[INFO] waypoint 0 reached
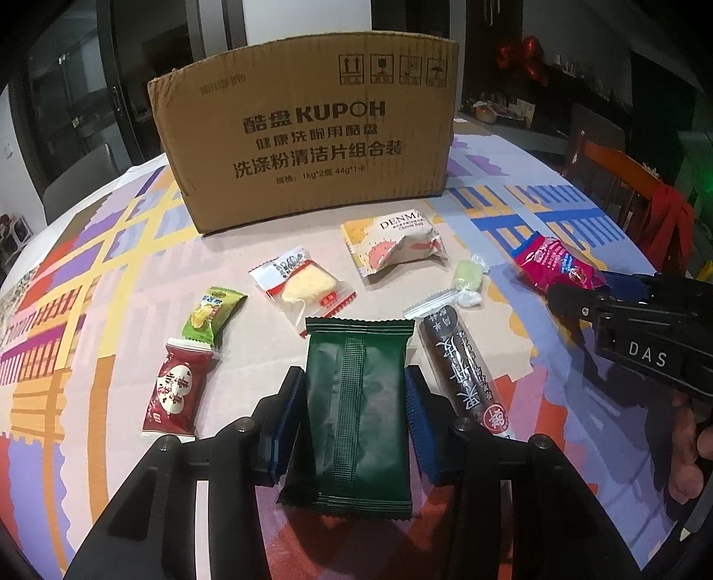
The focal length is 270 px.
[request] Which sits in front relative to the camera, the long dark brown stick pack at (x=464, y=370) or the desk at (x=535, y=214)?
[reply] That's the long dark brown stick pack.
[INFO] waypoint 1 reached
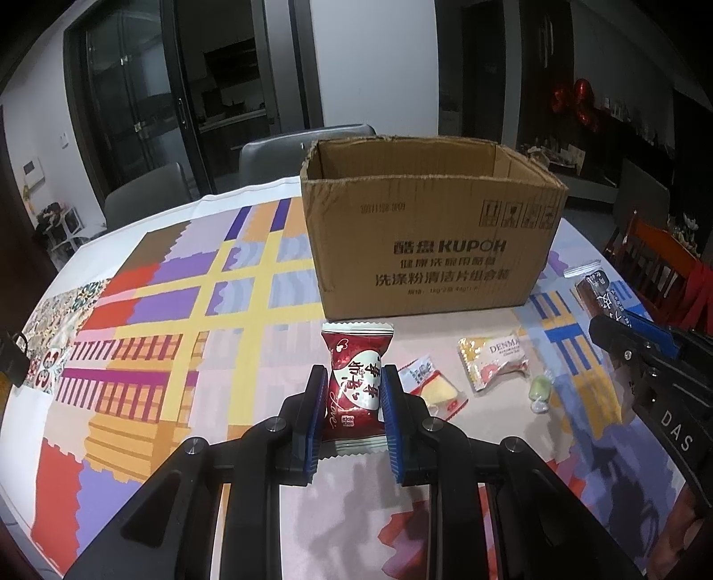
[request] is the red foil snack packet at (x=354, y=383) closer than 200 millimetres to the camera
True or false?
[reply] true
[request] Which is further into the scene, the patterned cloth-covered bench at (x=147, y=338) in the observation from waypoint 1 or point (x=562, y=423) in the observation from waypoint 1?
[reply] The patterned cloth-covered bench at (x=147, y=338) in the observation from waypoint 1 is farther.
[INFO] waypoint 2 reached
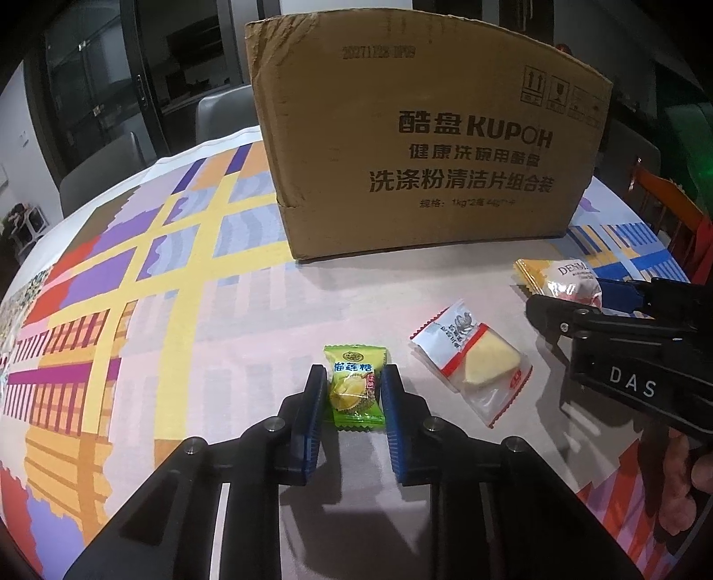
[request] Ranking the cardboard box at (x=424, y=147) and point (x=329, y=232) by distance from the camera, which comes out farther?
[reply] Point (x=329, y=232), by depth.
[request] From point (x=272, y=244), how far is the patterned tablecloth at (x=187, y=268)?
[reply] Around 75 millimetres.
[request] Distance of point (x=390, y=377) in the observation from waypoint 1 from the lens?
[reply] The camera is 105 millimetres from point (x=390, y=377) in the observation from waypoint 1.
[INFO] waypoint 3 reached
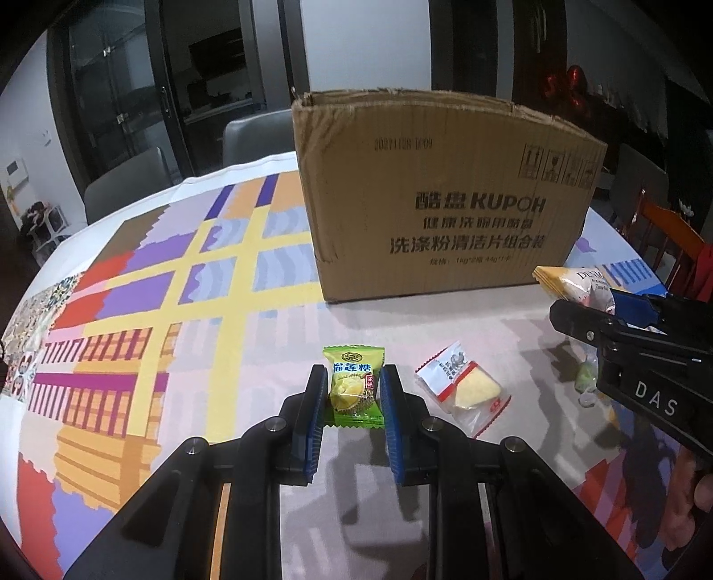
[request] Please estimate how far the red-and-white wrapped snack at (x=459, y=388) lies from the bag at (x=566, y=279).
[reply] That's roughly 95 millimetres.
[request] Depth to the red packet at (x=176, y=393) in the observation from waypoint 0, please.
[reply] Around 116 millimetres.
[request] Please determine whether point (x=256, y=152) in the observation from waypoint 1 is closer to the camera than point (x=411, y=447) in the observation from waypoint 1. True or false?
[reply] false
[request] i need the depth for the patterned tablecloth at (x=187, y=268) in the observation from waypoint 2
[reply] 192 millimetres.
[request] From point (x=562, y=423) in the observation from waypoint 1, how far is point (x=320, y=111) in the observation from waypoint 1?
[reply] It's about 1427 millimetres.
